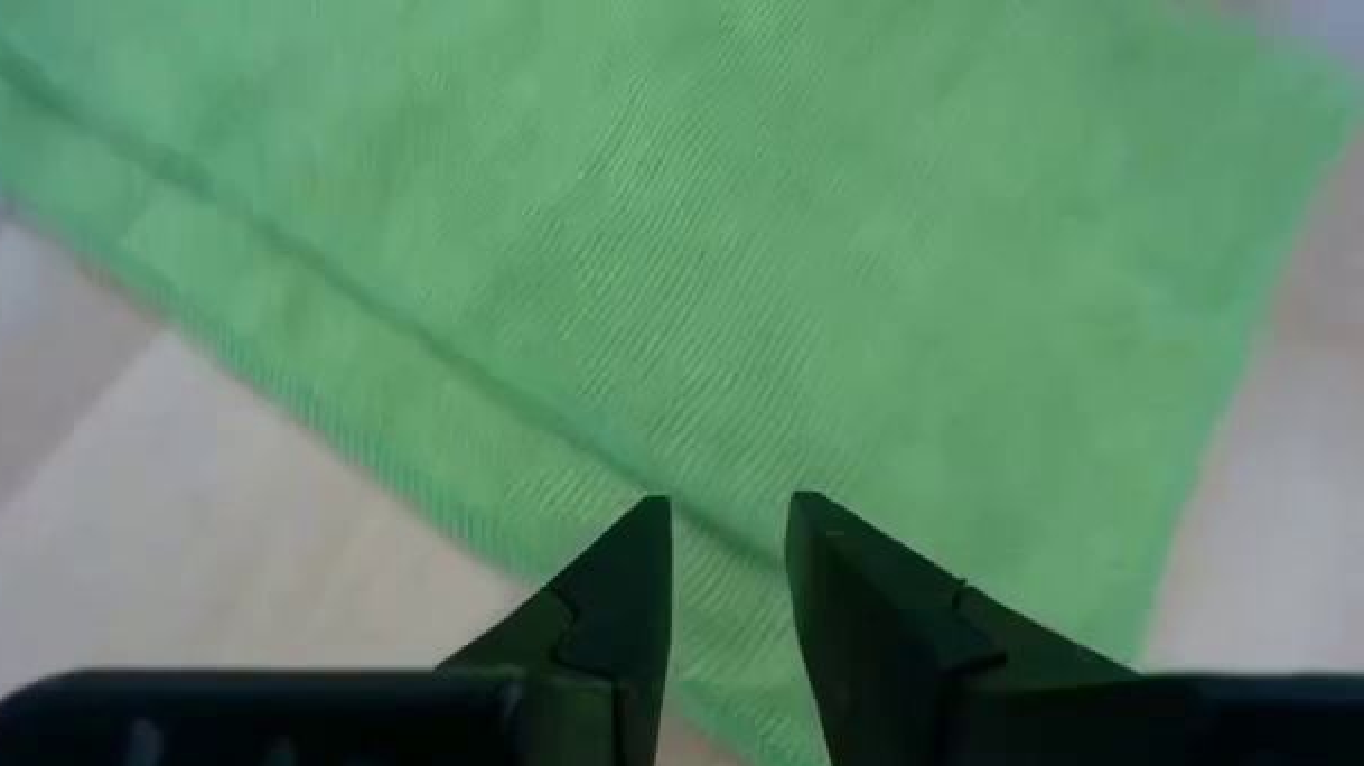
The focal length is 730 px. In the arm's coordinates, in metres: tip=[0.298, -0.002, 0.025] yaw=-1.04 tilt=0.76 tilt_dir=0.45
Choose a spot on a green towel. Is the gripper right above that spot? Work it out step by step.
Green towel: at (720, 254)
Going straight down, the gripper lands at: (697, 570)
Error right in the image: about 0.005 m
Error up in the image: about 0.066 m
Image right, in the arm's axes = (cos(yaw), sin(yaw)) = (cos(-1.04), sin(-1.04)) = (0.506, -0.862)
Image up, in the arm's axes = (-sin(yaw), cos(yaw)) = (0.862, 0.506)
Move = error right * image right + error up * image up = 0.005 * (0.506, -0.862) + 0.066 * (0.862, 0.506) = (0.059, 0.029) m
New position = tip + move = (0.298, -0.002) + (0.059, 0.029) = (0.357, 0.027) m
Length of the move = sqrt(0.059^2 + 0.029^2) = 0.066 m
Lined up (within 0.02 m)? 0.066 >= 0.02, so no
